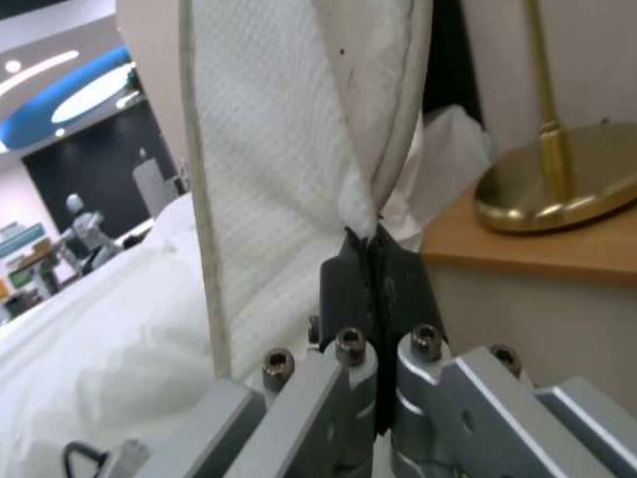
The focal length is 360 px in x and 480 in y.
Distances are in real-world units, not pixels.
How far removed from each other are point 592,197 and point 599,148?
119 millimetres

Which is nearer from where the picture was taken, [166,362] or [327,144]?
[327,144]

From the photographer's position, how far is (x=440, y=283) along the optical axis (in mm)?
556

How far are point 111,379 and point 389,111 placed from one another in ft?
1.536

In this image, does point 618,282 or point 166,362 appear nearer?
point 618,282

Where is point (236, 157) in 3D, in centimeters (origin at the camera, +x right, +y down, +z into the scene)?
(-3.5, -2.6, 16.0)

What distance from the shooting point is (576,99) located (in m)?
0.678

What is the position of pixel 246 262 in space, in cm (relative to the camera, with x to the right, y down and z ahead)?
(-3.1, 0.8, 16.0)

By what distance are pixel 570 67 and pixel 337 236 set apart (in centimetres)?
74.4

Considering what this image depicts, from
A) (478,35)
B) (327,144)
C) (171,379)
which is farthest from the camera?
(478,35)

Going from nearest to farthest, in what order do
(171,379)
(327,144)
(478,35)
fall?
(327,144) < (171,379) < (478,35)

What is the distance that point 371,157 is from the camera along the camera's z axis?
0.146 meters

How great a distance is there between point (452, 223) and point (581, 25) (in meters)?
0.371

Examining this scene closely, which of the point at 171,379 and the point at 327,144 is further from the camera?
the point at 171,379

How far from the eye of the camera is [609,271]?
1.117 ft

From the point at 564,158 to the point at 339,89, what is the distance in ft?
1.547

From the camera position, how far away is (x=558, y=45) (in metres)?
0.672

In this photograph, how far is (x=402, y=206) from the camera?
56.0 centimetres

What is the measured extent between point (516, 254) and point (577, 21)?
42.5 centimetres

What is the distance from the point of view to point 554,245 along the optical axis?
413 mm

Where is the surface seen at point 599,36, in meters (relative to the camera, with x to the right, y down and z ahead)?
(0.490, -0.264, 0.615)

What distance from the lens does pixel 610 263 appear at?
13.62 inches

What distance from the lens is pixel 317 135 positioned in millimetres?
143
